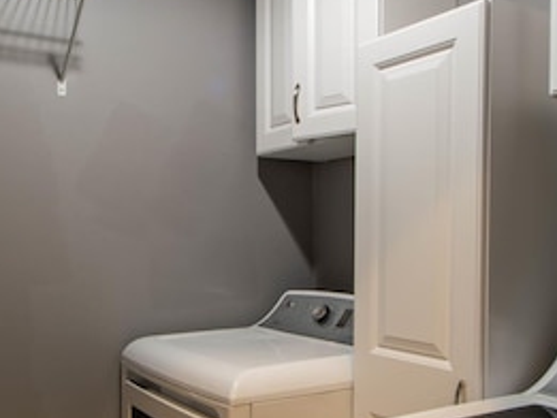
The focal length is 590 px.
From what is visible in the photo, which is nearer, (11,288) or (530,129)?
(530,129)

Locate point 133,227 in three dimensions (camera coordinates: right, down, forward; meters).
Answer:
(-0.52, 0.07, 2.04)

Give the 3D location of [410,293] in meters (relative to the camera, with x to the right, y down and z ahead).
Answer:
(0.32, 0.21, 1.48)

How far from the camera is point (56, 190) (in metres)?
1.91

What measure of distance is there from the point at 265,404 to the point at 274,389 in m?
0.04

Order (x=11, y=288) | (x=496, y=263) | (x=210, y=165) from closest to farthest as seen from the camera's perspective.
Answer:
(x=496, y=263) < (x=11, y=288) < (x=210, y=165)

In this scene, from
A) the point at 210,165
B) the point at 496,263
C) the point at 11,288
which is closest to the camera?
the point at 496,263

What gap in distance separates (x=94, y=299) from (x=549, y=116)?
144 centimetres

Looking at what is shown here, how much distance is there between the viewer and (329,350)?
1.78 meters

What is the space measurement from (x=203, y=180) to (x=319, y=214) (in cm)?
53

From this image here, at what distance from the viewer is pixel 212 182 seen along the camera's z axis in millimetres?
2233

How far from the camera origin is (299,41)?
2.03 m

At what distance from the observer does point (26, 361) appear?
180 cm

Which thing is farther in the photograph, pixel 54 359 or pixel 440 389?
pixel 54 359

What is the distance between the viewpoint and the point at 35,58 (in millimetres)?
1900

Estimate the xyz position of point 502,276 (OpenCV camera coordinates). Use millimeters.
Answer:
(489, 155, 1364)

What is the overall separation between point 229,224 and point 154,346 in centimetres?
61

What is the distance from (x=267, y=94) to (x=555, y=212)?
1110 millimetres

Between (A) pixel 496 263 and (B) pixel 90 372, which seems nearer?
(A) pixel 496 263

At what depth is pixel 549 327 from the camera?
148 cm

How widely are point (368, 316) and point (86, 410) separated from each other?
1.01 meters

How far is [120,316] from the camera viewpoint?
1989mm

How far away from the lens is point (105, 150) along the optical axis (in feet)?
6.59
